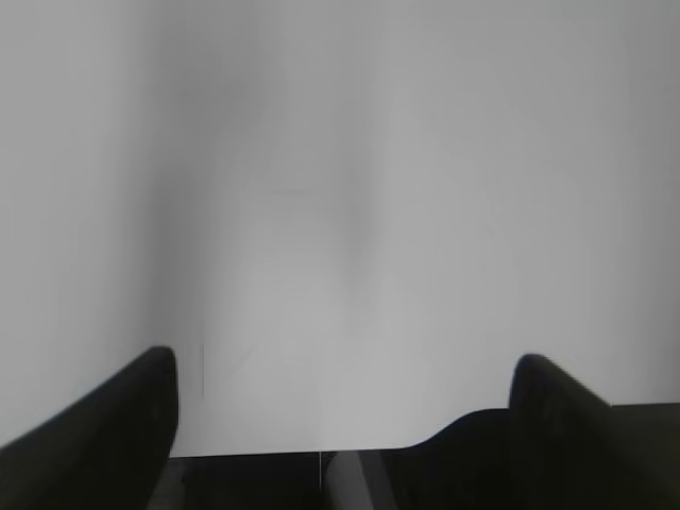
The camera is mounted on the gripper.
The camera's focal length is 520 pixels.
Prompt: The surface at (488,89) — depth?
1) 366 mm 2) 231 mm 3) 146 mm
Response: 1

Prompt: For this image, determine the depth of the surface at (300,486).
1) 678 mm 2) 350 mm
Response: 2

Prompt: What's the range from the camera to the surface at (488,310)?
1) 212 mm 2) 361 mm
Response: 2

